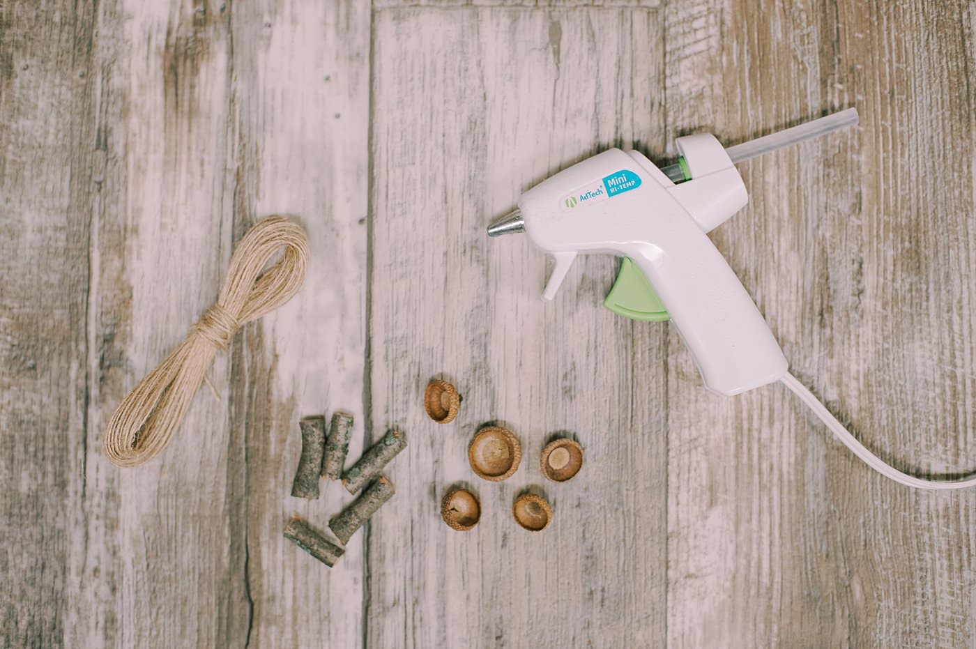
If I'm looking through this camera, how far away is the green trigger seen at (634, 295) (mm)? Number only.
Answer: 371
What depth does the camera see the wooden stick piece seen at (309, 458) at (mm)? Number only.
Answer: 378
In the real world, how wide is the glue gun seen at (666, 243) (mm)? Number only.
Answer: 124
